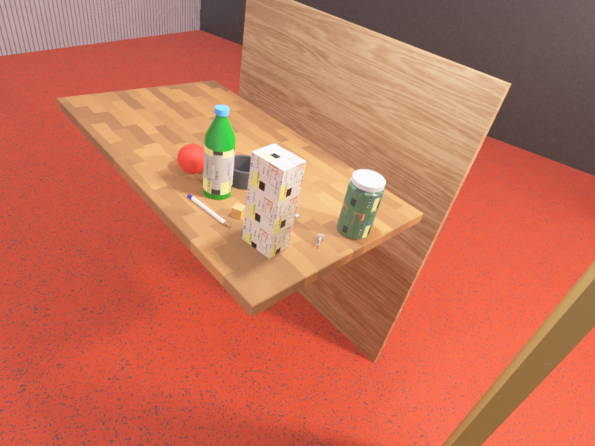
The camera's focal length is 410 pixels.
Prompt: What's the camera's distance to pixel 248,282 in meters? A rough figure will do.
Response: 0.76 m

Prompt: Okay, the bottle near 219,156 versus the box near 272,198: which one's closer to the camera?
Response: The box

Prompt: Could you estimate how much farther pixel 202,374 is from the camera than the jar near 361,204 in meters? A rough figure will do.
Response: 0.59 m

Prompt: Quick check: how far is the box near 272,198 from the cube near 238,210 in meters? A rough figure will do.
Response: 0.17 m

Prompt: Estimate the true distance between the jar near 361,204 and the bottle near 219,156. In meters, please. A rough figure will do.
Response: 0.32 m

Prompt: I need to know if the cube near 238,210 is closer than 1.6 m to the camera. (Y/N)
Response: Y

